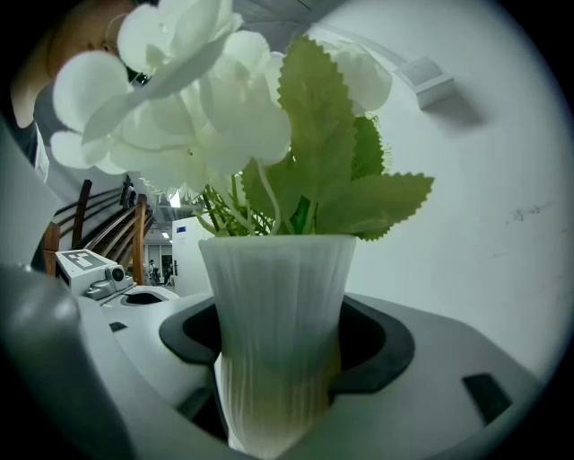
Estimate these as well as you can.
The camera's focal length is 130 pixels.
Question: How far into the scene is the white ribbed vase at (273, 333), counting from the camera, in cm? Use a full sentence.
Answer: The white ribbed vase at (273, 333) appears at a camera distance of 5.4 cm.

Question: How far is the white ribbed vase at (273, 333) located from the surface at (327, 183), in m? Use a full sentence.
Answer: Between the white ribbed vase at (273, 333) and the surface at (327, 183), the distance is 0.074 m.

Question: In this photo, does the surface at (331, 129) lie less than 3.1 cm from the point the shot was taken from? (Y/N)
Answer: N.

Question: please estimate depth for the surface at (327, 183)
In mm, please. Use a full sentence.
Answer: The estimated depth of the surface at (327, 183) from the camera is 59 mm.

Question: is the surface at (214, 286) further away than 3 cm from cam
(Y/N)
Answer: Y.

